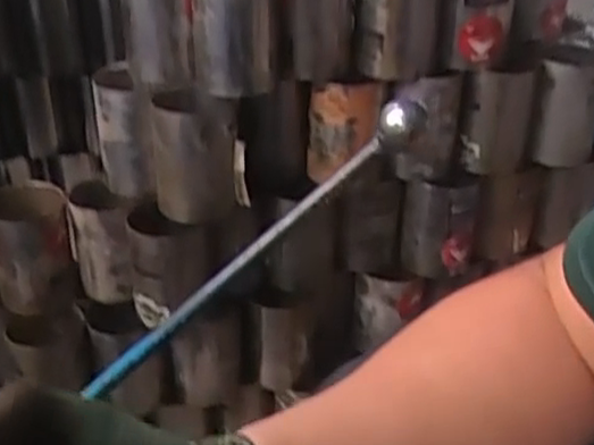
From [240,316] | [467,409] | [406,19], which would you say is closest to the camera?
[467,409]

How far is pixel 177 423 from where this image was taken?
39.64 inches

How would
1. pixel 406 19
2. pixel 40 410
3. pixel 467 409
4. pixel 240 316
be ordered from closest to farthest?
pixel 40 410
pixel 467 409
pixel 406 19
pixel 240 316

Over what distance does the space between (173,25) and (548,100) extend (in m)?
0.43

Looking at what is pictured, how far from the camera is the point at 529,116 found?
3.064 ft

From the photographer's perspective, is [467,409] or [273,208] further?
[273,208]

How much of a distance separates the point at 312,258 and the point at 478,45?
1.008 feet

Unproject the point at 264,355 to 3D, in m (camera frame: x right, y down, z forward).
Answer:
(-0.041, 0.167, 0.997)

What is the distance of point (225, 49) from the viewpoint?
80.9 cm

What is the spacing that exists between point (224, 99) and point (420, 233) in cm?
31.7

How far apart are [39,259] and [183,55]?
28.7cm

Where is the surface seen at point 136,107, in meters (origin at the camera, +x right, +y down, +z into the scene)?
(-0.175, -0.126, 0.867)

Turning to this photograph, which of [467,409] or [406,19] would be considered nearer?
[467,409]

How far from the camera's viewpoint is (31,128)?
5.027ft

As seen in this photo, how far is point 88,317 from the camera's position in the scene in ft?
3.17

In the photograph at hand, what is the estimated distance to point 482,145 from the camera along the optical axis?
935 mm

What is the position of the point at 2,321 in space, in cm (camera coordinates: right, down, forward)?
(-36.2, 12.2, 97.0)

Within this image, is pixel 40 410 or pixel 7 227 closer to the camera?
pixel 40 410

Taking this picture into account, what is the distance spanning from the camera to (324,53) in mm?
896

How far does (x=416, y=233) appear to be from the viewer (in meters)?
1.02

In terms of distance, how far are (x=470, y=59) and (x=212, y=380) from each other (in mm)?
492

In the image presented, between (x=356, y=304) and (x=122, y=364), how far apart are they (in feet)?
1.92

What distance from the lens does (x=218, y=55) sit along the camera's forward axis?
0.82 m
